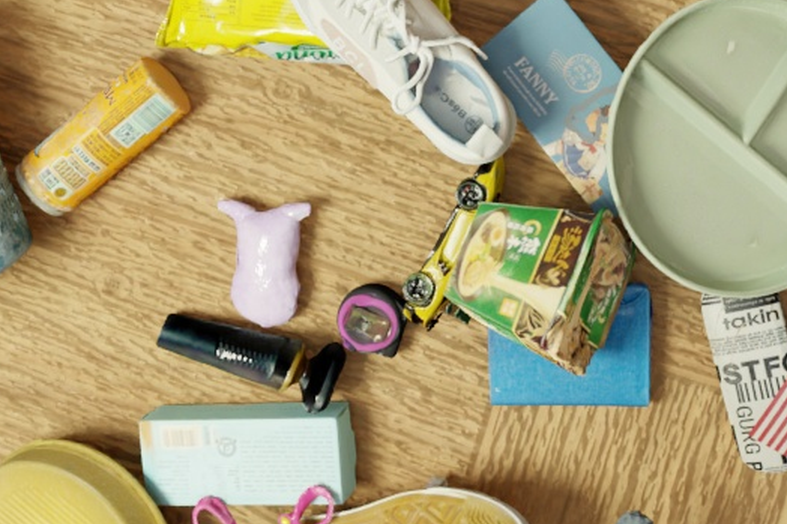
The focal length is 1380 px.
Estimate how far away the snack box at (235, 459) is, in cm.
115.0
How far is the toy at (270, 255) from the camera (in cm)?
113.5
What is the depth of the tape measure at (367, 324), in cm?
112.7
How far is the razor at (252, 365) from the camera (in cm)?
114.2
